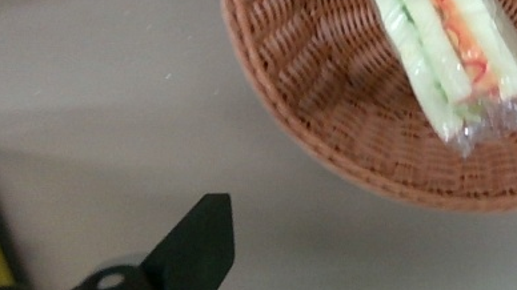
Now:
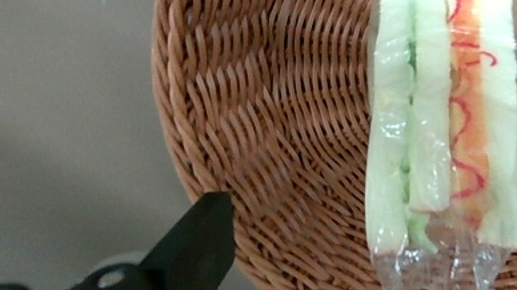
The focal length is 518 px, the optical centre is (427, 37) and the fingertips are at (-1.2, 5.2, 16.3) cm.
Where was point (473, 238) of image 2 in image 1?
[499, 100]
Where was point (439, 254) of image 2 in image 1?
[482, 121]
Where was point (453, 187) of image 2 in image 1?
[471, 78]
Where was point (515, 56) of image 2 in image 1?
out of view
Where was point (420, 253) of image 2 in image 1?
[472, 126]
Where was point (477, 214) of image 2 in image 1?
[493, 85]
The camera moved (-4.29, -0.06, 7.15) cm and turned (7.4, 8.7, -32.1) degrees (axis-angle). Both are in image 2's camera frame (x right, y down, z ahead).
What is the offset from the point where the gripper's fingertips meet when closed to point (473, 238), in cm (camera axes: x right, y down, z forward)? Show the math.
In image 1: (499, 100)
Lens distortion: small
With the camera's turn undone = (499, 100) rotated by (-7.4, -8.7, 32.1) degrees = (361, 174)
Shift in x = 361 - 473 = -112 px
Pixels from centre = 361 - 427 = -66 px
Depth = (focal length × move right - pixels from centre × move ahead) / shift = (518 × (-4.29) - (-66) × 7.15) / (-112) = (-2222.22 - (-471.9)) / (-112) = -1750.32 / (-112) = 15.6 cm
Right of the camera = (x - centre x) × depth / focal length = (473 - 427) × 15.6 / 518 = 1.4 cm
Down from the camera = (y - centre y) × depth / focal length = (238 - 37) × 15.6 / 518 = 6.1 cm
Offset = (right, down, depth) - fingertips = (1.4, 6.1, 15.6) - (-1.2, 5.2, 16.3) = (2.6, 0.9, -0.7) cm
Between the fingers? maybe
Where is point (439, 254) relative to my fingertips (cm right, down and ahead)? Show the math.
In image 1: (482, 121)
Lens distortion: small
With the camera's turn undone = (482, 121) rotated by (-7.4, -8.7, 32.1) degrees = (334, 184)
Shift in x = 334 - 439 = -105 px
Pixels from centre = 334 - 427 = -93 px
Depth = (focal length × move right - pixels from centre × move ahead) / shift = (518 × (-4.29) - (-93) × 7.15) / (-105) = (-2222.22 - (-664.95)) / (-105) = -1557.27 / (-105) = 14.8 cm
Right of the camera = (x - centre x) × depth / focal length = (439 - 427) × 14.8 / 518 = 0.3 cm
Down from the camera = (y - centre y) × depth / focal length = (254 - 37) × 14.8 / 518 = 6.2 cm
Offset = (right, down, depth) - fingertips = (0.3, 6.2, 14.8) - (-1.2, 5.2, 16.3) = (1.5, 1.0, -1.5) cm
Between the fingers? yes
